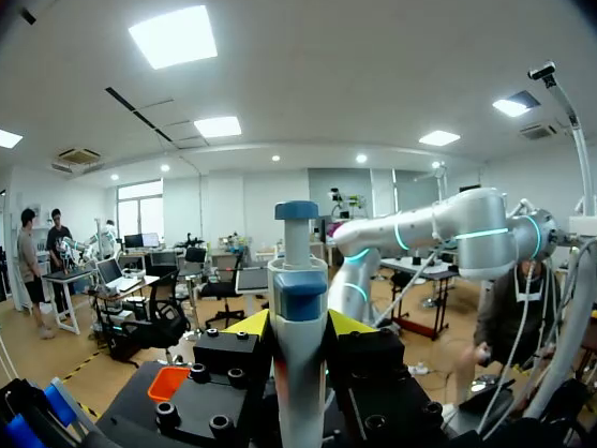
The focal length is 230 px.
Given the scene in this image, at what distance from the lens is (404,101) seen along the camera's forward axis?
232.2 cm

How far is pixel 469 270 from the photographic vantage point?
1.129 feet

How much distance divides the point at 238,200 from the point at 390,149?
332.5cm

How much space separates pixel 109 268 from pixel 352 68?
10.063 ft

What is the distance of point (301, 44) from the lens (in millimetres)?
1426

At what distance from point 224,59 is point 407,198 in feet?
17.95

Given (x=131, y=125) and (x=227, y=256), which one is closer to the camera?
(x=131, y=125)

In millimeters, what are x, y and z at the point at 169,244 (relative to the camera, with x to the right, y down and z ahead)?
(-2946, 473, 4621)

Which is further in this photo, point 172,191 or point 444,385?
point 172,191

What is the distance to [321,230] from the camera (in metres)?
5.35

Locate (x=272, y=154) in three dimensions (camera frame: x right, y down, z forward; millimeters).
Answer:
(-491, -1327, 4217)

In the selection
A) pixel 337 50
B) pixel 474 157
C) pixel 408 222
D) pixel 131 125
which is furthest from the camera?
pixel 474 157

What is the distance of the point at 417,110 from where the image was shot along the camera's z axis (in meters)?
2.52

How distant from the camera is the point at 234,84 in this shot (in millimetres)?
1928

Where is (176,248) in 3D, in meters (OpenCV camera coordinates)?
(-2.440, 0.477, 4.075)

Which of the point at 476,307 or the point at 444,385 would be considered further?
the point at 476,307

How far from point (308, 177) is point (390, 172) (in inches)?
88.51

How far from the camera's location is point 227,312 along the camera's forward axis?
2.58 metres

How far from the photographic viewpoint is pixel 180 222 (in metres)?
4.69

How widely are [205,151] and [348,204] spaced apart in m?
2.67

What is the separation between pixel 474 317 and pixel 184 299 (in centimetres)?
393.7

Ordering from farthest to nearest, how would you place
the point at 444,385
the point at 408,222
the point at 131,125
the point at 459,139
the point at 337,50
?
1. the point at 459,139
2. the point at 131,125
3. the point at 337,50
4. the point at 444,385
5. the point at 408,222

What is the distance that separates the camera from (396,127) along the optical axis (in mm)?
3167
